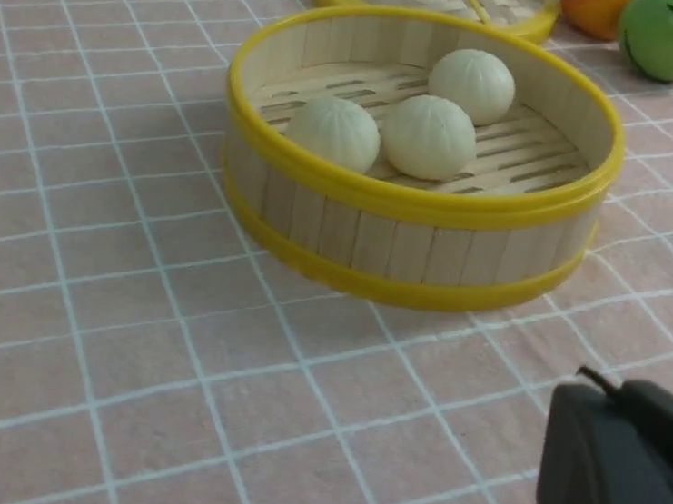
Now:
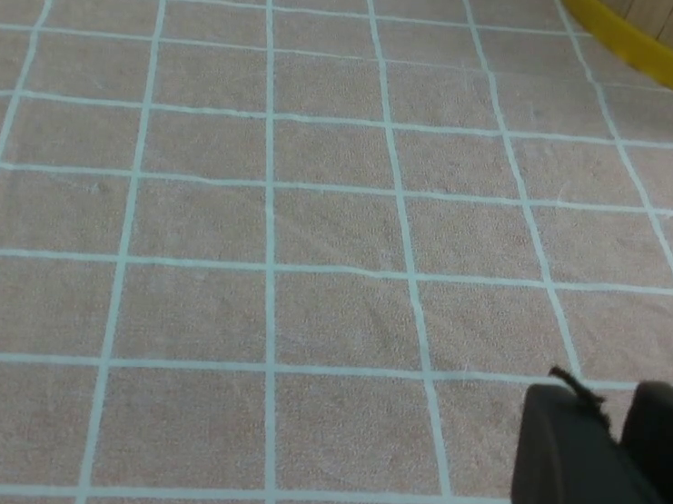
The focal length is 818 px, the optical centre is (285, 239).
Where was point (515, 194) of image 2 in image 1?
[219, 451]
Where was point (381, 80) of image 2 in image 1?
[79, 355]
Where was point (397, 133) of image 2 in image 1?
[101, 411]
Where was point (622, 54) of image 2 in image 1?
[296, 267]
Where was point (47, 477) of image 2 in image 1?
out of view
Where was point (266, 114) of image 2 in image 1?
out of view
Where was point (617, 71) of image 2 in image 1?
[294, 285]
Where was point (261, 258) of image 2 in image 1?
out of view
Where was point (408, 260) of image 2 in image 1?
out of view
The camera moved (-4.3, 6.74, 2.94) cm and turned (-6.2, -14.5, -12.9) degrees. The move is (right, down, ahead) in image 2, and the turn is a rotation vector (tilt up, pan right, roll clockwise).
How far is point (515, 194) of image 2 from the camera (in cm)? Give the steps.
Same point in image 1: (219, 451)
Lens distortion: small
With the camera's turn undone = (219, 451) rotated by (6.2, 14.5, 12.9) degrees = (390, 363)
Shift in y = 363 - 194 = 169 px
Pixels from centre = 363 - 239 = 124 px
Depth = (focal length * move down - pixels from centre * move ahead) / shift = (818 * 6.74 - 124 * 2.94) / 169 = (5513.32 - 364.56) / 169 = 5148.76 / 169 = 30.5 cm
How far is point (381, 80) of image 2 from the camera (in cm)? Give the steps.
Same point in image 1: (79, 355)
Lens distortion: small
With the camera's turn undone = (79, 355) rotated by (6.2, 14.5, 12.9) degrees = (279, 240)
Shift in y = 240 - 80 = 160 px
Pixels from centre = 240 - 239 = 1 px
Depth = (focal length * move down - pixels from centre * move ahead) / shift = (818 * 6.74 - 1 * 2.94) / 160 = (5513.32 - 2.94) / 160 = 5510.38 / 160 = 34.4 cm
